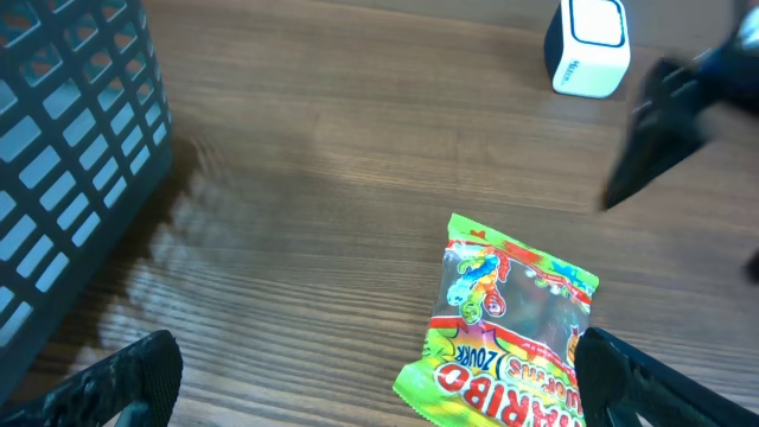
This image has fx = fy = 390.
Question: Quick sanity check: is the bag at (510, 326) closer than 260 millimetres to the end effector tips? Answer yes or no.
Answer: Yes

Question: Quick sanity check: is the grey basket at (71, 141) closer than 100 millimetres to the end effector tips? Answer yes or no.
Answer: No

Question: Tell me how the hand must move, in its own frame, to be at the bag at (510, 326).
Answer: 94 millimetres to the right, 122 millimetres down, 142 millimetres forward

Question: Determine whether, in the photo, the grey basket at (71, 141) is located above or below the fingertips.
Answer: Above

